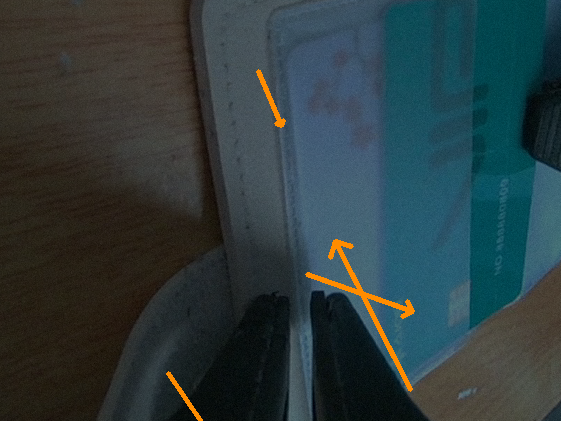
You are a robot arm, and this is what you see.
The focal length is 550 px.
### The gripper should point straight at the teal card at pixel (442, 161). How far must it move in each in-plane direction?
right 1.2 inches and up 0.6 inches

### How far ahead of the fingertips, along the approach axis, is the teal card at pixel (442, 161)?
1.2 inches

